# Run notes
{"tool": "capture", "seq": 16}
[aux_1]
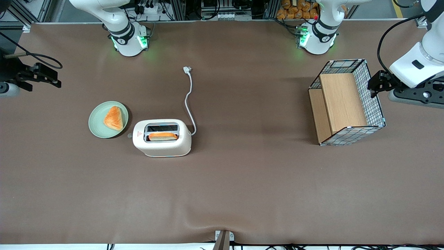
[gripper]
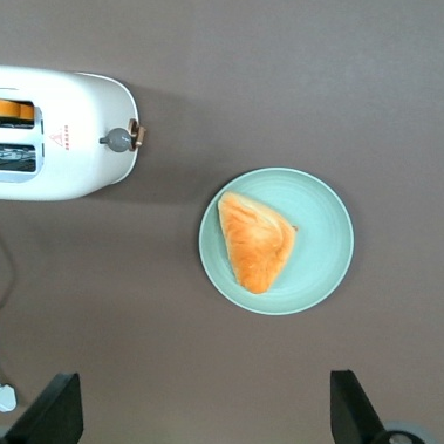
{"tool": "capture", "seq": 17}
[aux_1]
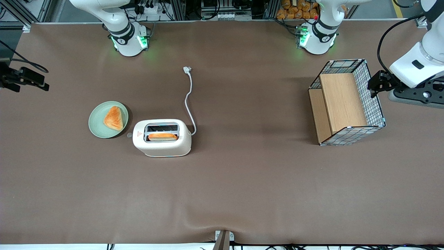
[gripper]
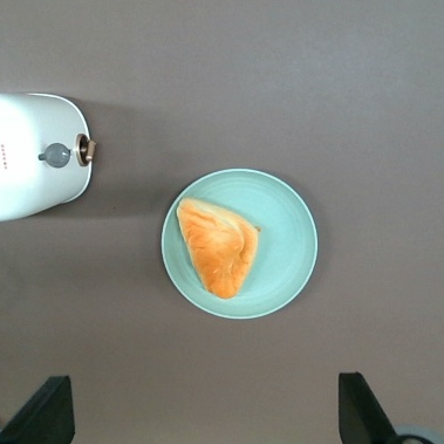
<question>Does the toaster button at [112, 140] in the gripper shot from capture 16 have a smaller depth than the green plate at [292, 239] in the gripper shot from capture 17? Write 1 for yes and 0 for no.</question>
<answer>1</answer>
